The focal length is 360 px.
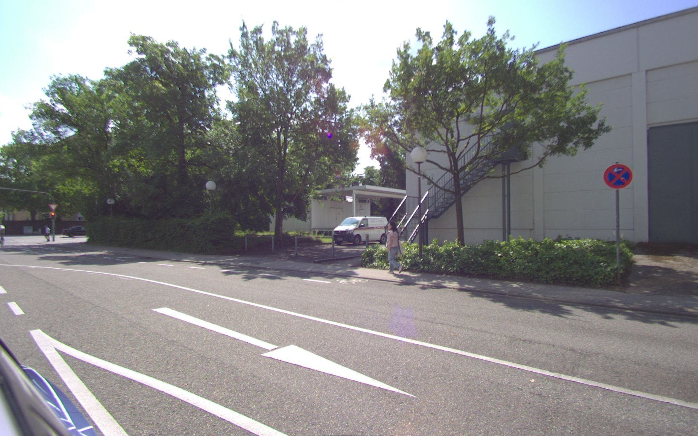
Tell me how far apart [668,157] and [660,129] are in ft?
3.37

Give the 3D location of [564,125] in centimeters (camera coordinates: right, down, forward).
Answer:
(687, -277, 1128)

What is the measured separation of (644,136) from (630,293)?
8610 mm

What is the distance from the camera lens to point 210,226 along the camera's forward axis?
18.9 metres

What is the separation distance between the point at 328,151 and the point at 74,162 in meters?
22.0

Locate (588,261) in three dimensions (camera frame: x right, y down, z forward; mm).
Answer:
(5954, 1065, 8810)

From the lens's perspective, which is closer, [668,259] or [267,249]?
[668,259]

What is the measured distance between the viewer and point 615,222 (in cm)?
1384

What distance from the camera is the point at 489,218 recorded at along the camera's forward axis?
16789 millimetres

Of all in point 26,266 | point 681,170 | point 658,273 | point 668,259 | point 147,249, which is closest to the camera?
point 658,273

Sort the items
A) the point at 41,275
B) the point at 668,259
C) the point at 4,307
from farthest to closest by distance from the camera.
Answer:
the point at 41,275 → the point at 668,259 → the point at 4,307

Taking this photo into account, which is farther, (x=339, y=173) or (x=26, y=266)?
(x=339, y=173)

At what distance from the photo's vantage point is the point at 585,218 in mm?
14485

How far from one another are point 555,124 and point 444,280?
5638 millimetres

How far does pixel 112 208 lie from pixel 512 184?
34309 mm

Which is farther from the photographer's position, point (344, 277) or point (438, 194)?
point (438, 194)

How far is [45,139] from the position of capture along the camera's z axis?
30.7 meters

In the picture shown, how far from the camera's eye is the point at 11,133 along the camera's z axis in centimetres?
2969

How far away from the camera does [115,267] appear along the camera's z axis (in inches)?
555

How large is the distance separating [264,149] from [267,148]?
2.53 meters

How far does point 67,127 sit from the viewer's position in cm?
3489

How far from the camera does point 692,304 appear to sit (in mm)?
6599

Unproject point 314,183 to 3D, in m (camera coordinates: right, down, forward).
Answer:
(-1.91, -2.14, 23.79)
